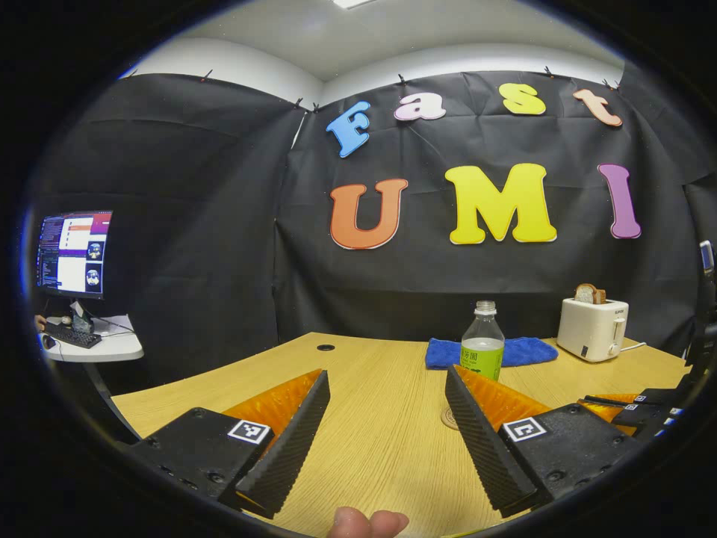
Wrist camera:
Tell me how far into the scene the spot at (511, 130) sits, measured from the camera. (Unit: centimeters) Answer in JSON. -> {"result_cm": 56.8}
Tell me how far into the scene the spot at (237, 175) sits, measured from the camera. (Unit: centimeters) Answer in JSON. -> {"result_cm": 82.7}
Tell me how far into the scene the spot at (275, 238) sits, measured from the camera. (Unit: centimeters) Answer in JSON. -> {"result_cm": 93.6}
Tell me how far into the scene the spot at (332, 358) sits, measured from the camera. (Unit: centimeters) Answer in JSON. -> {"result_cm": 53.4}
